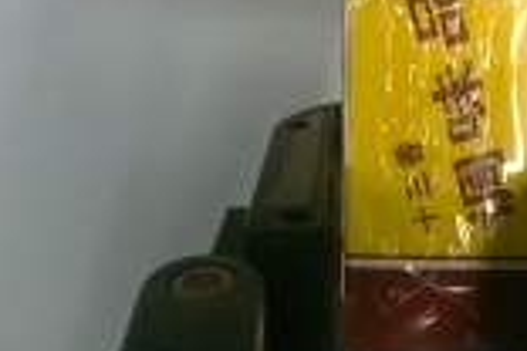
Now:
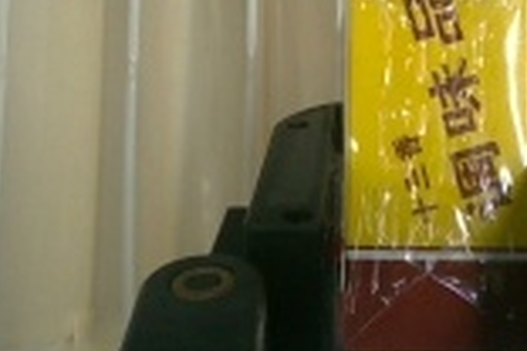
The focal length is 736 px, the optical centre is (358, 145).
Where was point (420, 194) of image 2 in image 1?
moved
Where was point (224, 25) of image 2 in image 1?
out of view
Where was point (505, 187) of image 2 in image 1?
moved
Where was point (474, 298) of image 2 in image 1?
moved
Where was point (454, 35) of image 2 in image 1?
moved
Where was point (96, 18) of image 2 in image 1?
out of view
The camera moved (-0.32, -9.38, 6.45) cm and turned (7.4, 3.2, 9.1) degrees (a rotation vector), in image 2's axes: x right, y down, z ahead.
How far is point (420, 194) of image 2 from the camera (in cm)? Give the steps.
Match in image 1: it moved, so can't triangulate
Depth ~ 8.7 cm
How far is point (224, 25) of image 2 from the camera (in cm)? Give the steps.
Match in image 1: out of view, so can't triangulate
Depth ~ 22.8 cm
